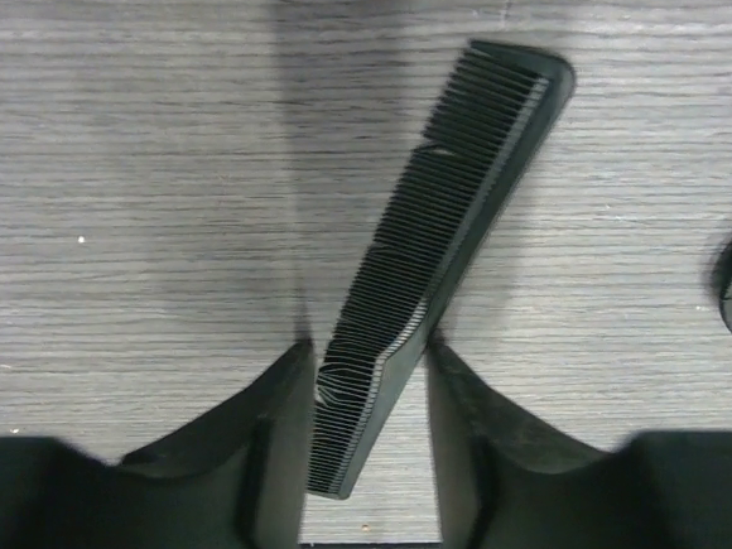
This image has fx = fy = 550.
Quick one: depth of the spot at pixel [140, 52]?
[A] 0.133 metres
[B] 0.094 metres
B
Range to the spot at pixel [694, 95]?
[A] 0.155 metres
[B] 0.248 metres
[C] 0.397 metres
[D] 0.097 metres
D
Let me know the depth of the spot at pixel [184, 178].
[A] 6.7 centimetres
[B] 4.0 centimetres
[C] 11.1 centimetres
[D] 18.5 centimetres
C
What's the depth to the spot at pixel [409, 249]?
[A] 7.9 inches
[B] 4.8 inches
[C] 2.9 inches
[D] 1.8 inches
B
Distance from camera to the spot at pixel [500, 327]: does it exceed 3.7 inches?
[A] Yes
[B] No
A
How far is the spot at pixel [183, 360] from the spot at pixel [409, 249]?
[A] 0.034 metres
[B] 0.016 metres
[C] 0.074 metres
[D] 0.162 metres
C
